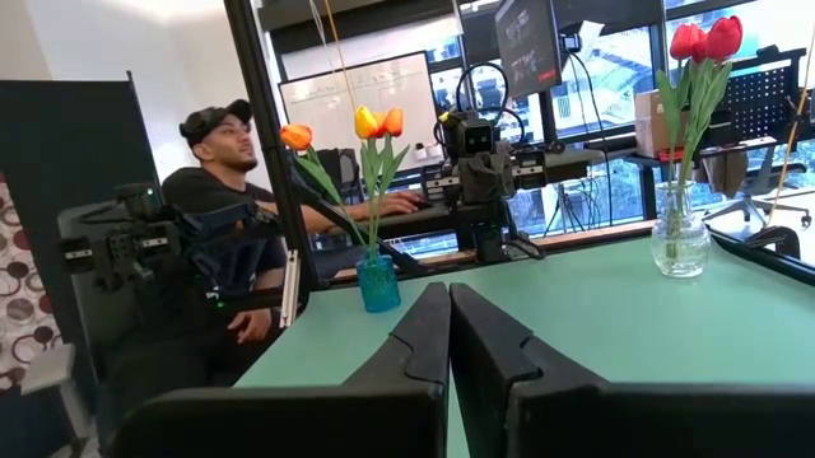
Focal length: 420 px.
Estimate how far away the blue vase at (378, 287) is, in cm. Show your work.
True size: about 8.7 cm
Edges: (373, 260), (383, 311)
Size in pixels = sqrt((383 - 373)^2 + (311 - 260)^2) = 52 px
Distance from the camera = focal length * true size / size in pixels = 420 * 8.7 / 52 = 70.3 cm
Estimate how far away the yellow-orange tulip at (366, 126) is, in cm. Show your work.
True size: about 4.4 cm
Edges: (366, 107), (366, 139)
Size in pixels = 139 - 107 = 32 px
Distance from the camera = focal length * true size / size in pixels = 420 * 4.4 / 32 = 57.8 cm
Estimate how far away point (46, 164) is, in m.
1.931
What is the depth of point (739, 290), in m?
0.514
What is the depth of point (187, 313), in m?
0.842
